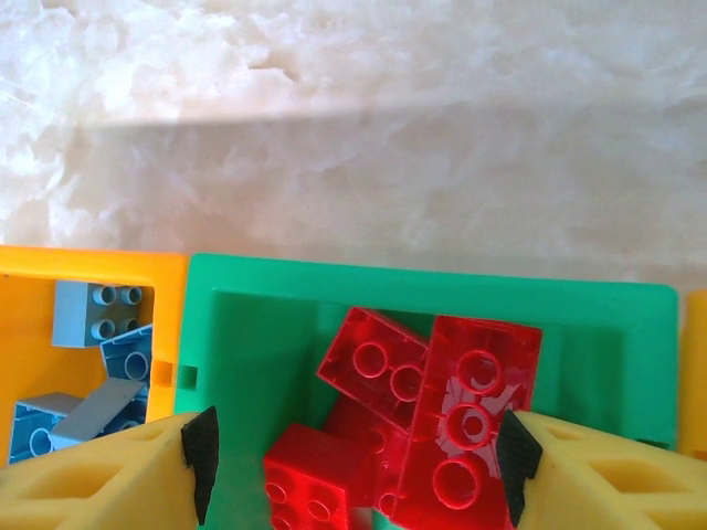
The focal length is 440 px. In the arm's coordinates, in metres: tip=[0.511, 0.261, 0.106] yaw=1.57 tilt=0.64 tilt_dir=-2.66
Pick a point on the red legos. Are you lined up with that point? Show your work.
Red legos: at (470, 403)
Spot straight below the gripper: (416, 386)
Offset right in the picture: about 0.020 m
Offset up in the picture: about -0.001 m
Picture right, in the arm's axes = (cos(yaw), sin(yaw)) = (cos(1.57), sin(1.57)) = (0.001, 1.000)
Picture up, in the arm's axes = (-sin(yaw), cos(yaw)) = (-1.000, 0.001)
Move = offset right * picture right + offset up * picture up = 0.020 * (0.001, 1.000) + (-0.001) * (-1.000, 0.001) = (0.001, 0.020) m
Target = tip + move = (0.511, 0.261) + (0.001, 0.020) = (0.512, 0.281) m
Length of the move = sqrt(0.001^2 + 0.020^2) = 0.02002 m
Lined up (within 0.02 m)? 0.02002 >= 0.02, so no
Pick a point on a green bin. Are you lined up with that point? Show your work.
Green bin: at (431, 288)
Spot straight below the gripper: (416, 386)
Offset right in the picture: about 0.015 m
Offset up in the picture: about 0.032 m
Picture right, in the arm's axes = (cos(yaw), sin(yaw)) = (cos(1.57), sin(1.57)) = (0.001, 1.000)
Picture up, in the arm's axes = (-sin(yaw), cos(yaw)) = (-1.000, 0.001)
Move = offset right * picture right + offset up * picture up = 0.015 * (0.001, 1.000) + 0.032 * (-1.000, 0.001) = (-0.032, 0.015) m
Target = tip + move = (0.511, 0.261) + (-0.032, 0.015) = (0.479, 0.276) m
Length of the move = sqrt((-0.032)^2 + 0.015^2) = 0.035 m
Lined up (within 0.02 m)? 0.035 >= 0.02, so no
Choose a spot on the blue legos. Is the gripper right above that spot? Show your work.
Blue legos: at (105, 315)
Spot straight below the gripper: (416, 386)
Offset right in the picture: about -0.144 m
Offset up in the picture: about 0.026 m
Picture right, in the arm's axes = (cos(yaw), sin(yaw)) = (cos(1.57), sin(1.57)) = (0.001, 1.000)
Picture up, in the arm's axes = (-sin(yaw), cos(yaw)) = (-1.000, 0.001)
Move = offset right * picture right + offset up * picture up = -0.144 * (0.001, 1.000) + 0.026 * (-1.000, 0.001) = (-0.026, -0.144) m
Target = tip + move = (0.511, 0.261) + (-0.026, -0.144) = (0.485, 0.117) m
Length of the move = sqrt((-0.026)^2 + (-0.144)^2) = 0.146 m
Lined up (within 0.02 m)? 0.146 >= 0.02, so no
